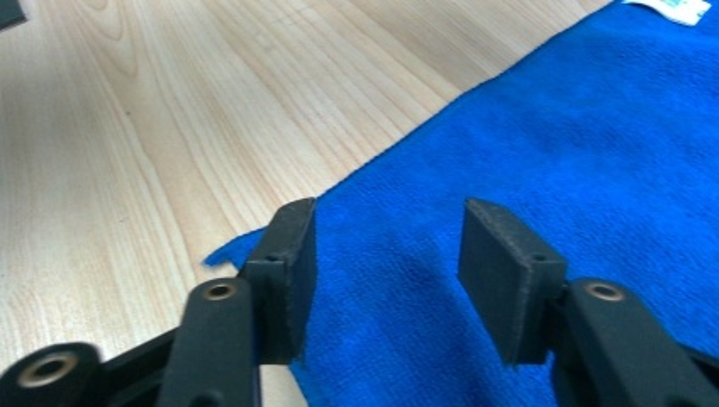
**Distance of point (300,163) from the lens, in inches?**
Seen from the camera, point (300,163) lies at a depth of 6.5 in.

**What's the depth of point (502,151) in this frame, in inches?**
Point (502,151) sits 6.1 in from the camera.

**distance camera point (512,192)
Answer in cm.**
Point (512,192) sits 14.5 cm from the camera.

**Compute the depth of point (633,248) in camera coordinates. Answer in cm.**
Point (633,248) has a depth from the camera of 13.1 cm.

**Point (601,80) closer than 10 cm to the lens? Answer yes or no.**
no

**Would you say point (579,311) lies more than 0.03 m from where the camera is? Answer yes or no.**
yes

